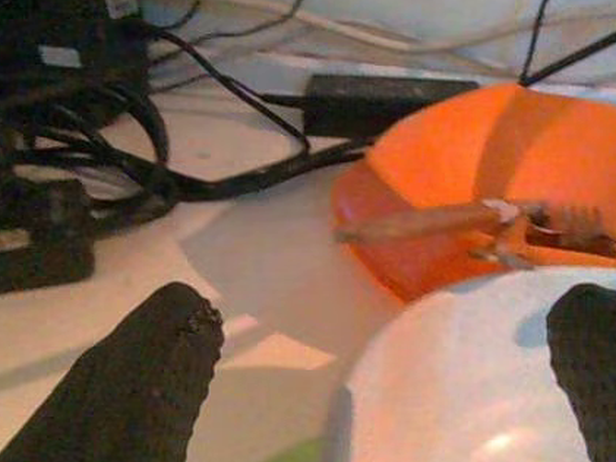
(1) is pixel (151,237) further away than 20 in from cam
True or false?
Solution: false
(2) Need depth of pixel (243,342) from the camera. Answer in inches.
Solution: about 10.1 in
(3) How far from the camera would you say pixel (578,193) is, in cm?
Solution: about 31.5 cm
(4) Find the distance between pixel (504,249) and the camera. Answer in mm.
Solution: about 207 mm
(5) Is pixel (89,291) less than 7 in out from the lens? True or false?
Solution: false
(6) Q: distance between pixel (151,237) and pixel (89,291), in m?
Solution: about 0.050 m
